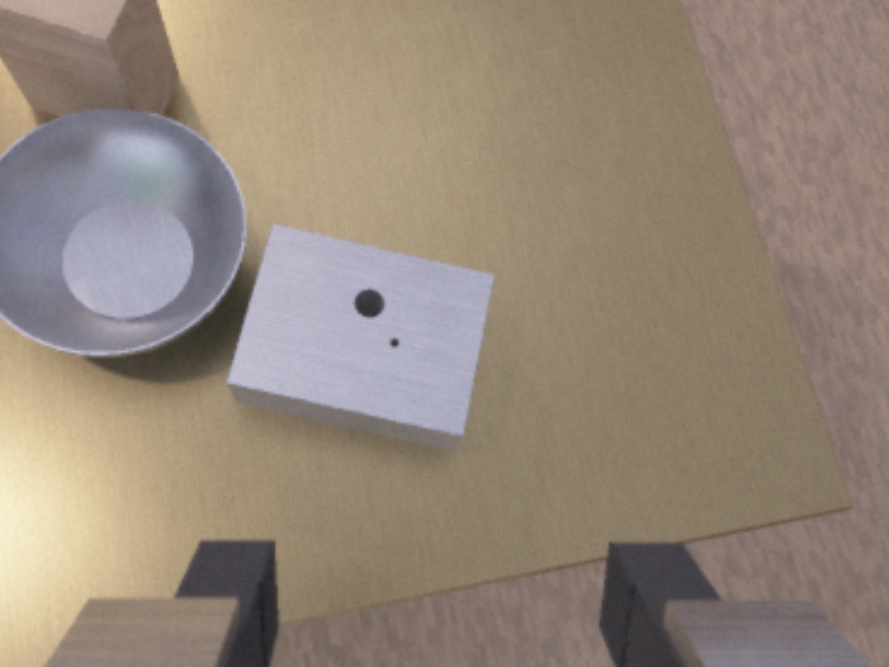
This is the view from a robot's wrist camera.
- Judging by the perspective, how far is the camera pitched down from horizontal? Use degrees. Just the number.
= 68
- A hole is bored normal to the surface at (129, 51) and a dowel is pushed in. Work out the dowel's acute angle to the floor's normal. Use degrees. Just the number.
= 90
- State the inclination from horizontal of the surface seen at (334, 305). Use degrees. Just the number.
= 0
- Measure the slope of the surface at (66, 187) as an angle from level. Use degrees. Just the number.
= 37
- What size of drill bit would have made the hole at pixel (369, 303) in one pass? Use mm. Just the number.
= 14
